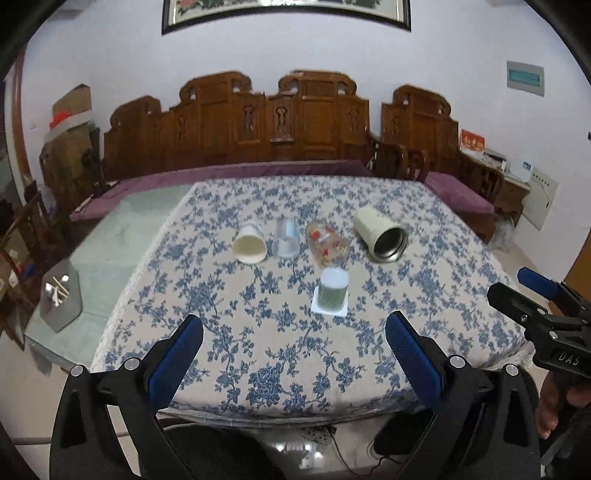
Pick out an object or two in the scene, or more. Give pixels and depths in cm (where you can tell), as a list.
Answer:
- white paper cup (249,243): 45.0 cm
- clear plastic cup (285,241)
- white square coaster (324,312): 37.6 cm
- cream steel tumbler (381,239)
- blue floral cloth (258,332): 34.3 cm

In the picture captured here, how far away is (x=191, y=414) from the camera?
0.836 ft

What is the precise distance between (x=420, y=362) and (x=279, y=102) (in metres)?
1.576

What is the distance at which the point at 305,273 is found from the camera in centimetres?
45.0

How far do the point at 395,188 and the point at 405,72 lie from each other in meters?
1.154

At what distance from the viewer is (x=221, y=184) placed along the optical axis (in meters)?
0.826

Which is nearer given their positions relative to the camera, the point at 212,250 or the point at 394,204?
the point at 212,250

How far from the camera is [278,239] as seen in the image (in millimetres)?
461

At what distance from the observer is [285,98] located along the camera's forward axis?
1.250 metres

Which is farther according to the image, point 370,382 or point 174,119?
point 174,119

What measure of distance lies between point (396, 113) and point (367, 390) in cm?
166.8

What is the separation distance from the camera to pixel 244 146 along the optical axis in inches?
54.44

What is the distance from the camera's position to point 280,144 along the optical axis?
1.383m

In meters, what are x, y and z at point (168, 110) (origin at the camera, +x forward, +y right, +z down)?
(1.223, -0.912, -1.013)

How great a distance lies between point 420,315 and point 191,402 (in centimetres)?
40.5

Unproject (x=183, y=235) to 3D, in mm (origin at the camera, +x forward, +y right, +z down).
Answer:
(554, -297, -42)

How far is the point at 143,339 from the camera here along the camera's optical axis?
311 millimetres

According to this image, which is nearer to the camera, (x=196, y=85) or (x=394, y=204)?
(x=394, y=204)
